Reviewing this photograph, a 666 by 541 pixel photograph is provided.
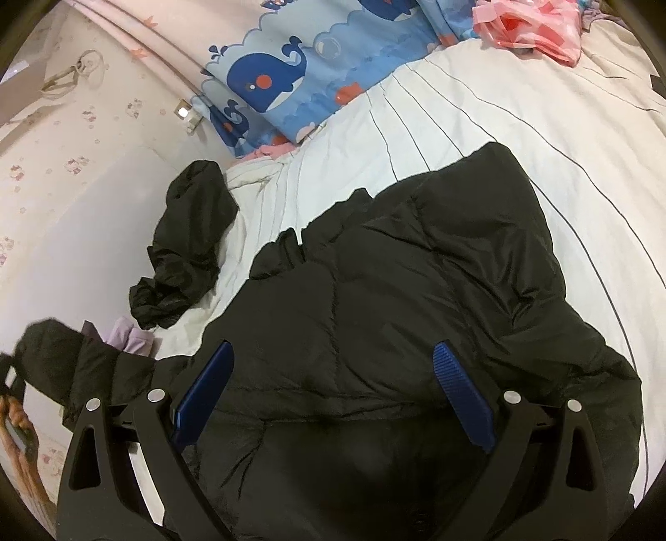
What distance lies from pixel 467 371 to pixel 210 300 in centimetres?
67.2

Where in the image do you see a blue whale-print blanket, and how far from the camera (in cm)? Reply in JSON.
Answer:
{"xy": [316, 70], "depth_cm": 65.0}

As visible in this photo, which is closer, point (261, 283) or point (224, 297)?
point (261, 283)

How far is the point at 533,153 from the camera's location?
7.91 inches

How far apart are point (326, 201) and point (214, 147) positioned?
2.866 feet

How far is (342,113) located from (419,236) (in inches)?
26.75

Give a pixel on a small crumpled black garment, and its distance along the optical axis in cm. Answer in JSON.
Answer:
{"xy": [187, 246], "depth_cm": 62.8}

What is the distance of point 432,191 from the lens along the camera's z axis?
206 mm

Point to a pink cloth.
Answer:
(537, 29)

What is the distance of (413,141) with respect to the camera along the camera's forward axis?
1.325ft

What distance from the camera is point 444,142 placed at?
0.337 m

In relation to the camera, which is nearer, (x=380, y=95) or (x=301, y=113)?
(x=380, y=95)

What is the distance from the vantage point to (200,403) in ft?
0.239

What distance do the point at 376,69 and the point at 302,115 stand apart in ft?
0.996

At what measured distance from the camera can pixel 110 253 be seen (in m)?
0.738

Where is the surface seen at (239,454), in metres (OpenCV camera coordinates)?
(-0.096, 0.190, 0.206)

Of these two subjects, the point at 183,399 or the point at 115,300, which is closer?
the point at 183,399

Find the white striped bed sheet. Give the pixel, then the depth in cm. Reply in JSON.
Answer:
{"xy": [520, 108], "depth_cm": 23.8}

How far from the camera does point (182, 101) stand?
821 mm

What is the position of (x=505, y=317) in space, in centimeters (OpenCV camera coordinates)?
(11.1, 2.8, 13.5)

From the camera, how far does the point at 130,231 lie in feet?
2.743

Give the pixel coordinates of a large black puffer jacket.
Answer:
(416, 316)
